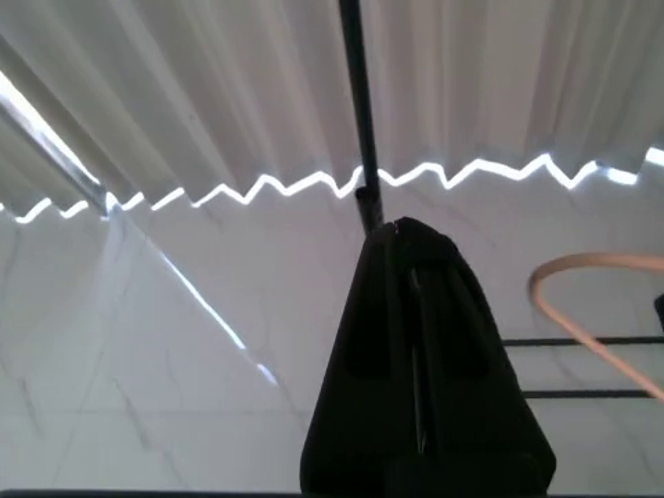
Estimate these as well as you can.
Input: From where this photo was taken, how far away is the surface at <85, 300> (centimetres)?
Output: 150.8 cm
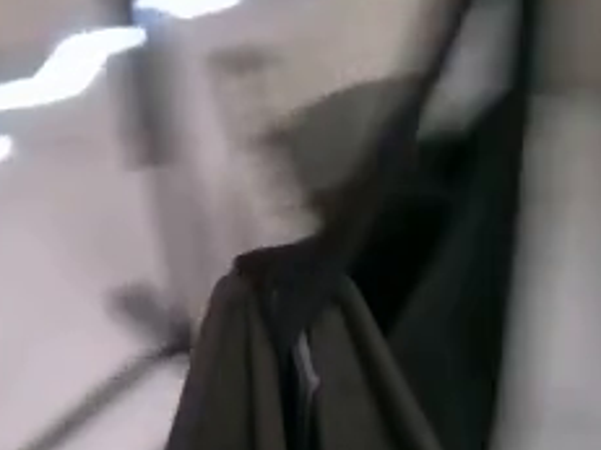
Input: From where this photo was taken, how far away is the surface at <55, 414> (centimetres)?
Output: 118.7 cm
